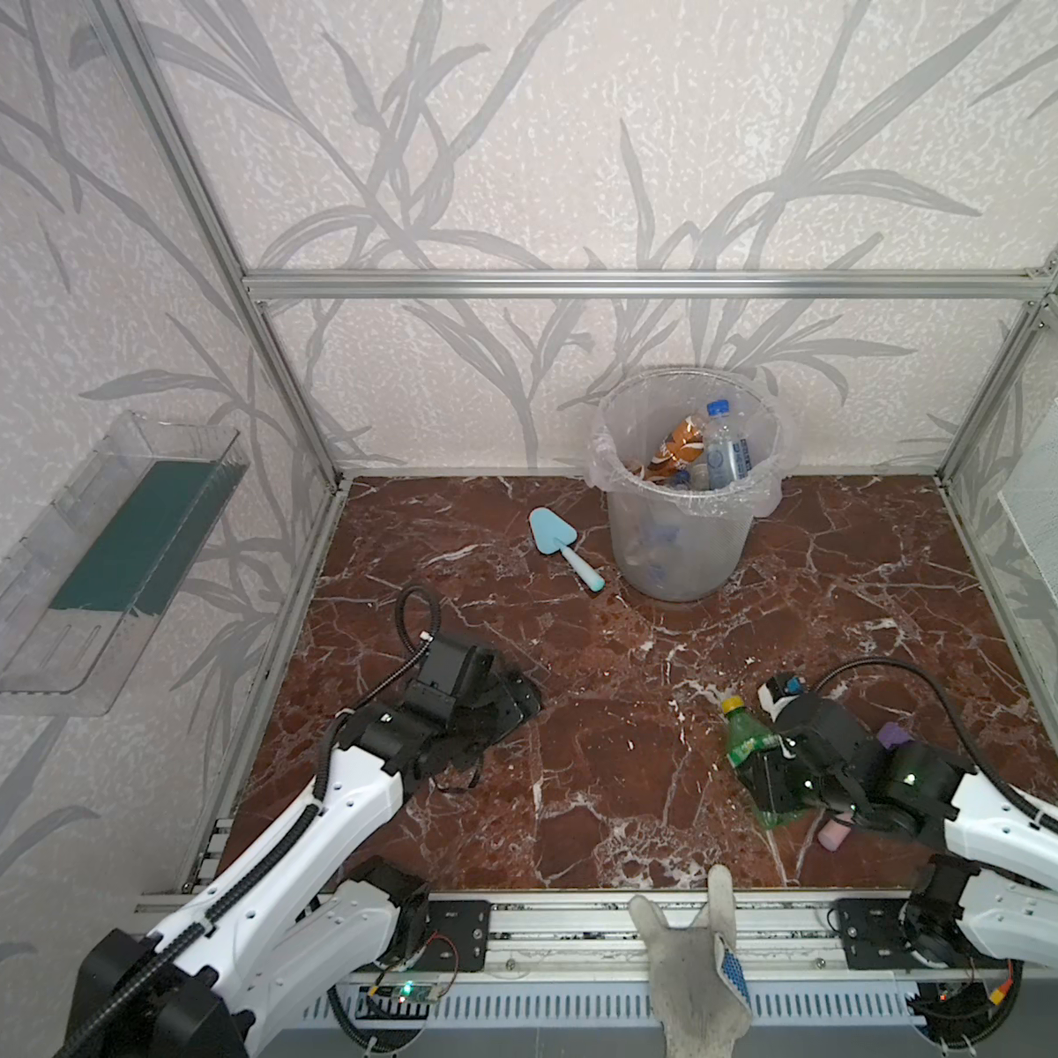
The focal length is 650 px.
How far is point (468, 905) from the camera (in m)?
0.77
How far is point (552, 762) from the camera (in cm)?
89.1
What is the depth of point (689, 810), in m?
0.85
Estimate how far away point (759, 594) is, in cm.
106.7
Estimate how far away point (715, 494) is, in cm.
82.5
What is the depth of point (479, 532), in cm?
115.3
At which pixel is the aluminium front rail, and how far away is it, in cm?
(363, 935), 60.0 cm
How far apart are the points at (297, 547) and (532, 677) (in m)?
0.53
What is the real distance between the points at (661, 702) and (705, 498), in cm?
31.8
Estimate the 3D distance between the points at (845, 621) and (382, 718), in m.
0.74
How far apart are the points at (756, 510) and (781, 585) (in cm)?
29.2
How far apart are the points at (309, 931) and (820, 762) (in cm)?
48.2
